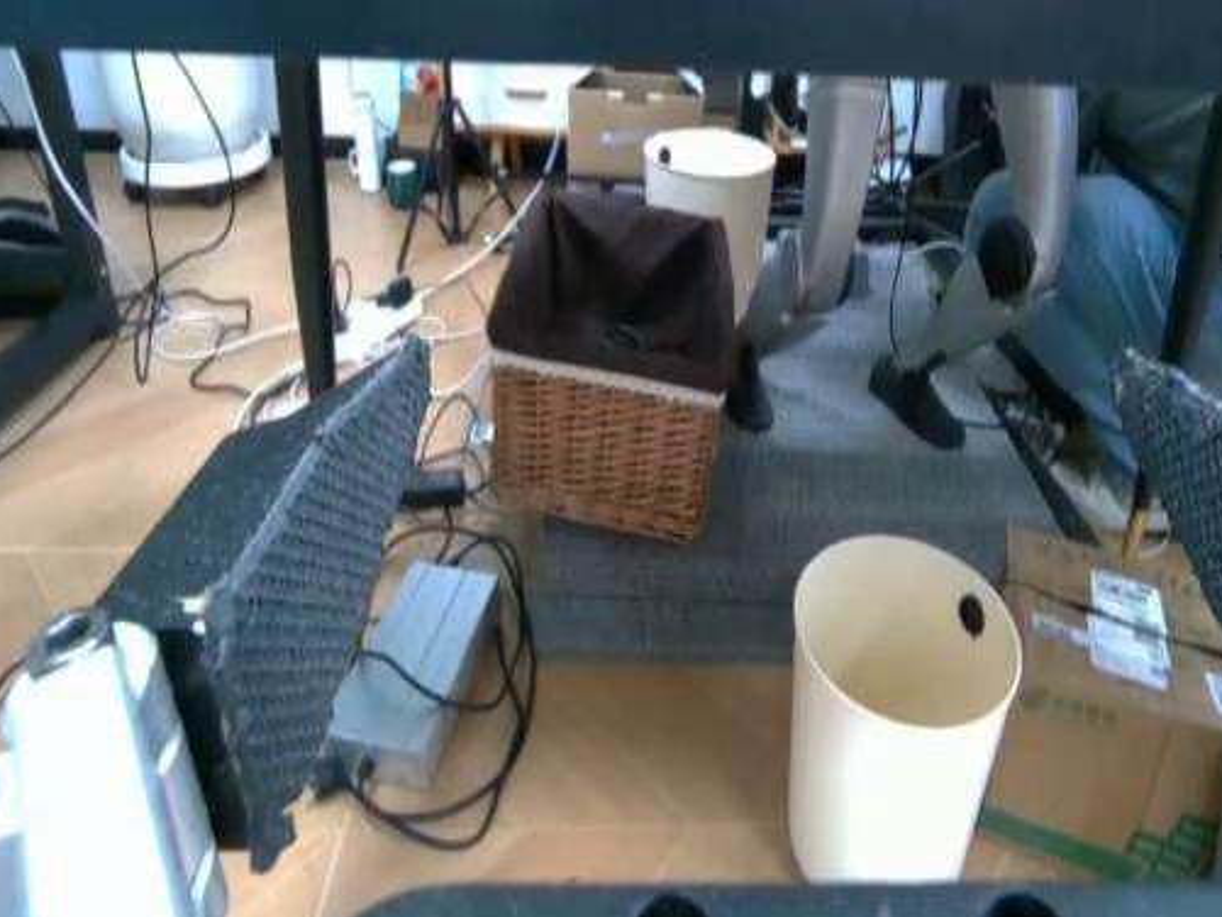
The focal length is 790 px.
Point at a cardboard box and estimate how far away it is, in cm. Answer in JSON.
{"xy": [1120, 703], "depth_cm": 81.7}
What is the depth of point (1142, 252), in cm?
118.2
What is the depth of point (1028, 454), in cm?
137.5
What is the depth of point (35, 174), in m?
2.355
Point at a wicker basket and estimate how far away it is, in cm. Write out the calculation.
Position in the image: (613, 420)
Opposite edges: (497, 431), (710, 470)
Size in the image = √((710 - 497)² + (470 - 431)²) = 217 px
True size ≈ 29.0 cm
Distance from the camera = focal length · true size / size in the image = 790 · 29.0 / 217 = 105.6 cm
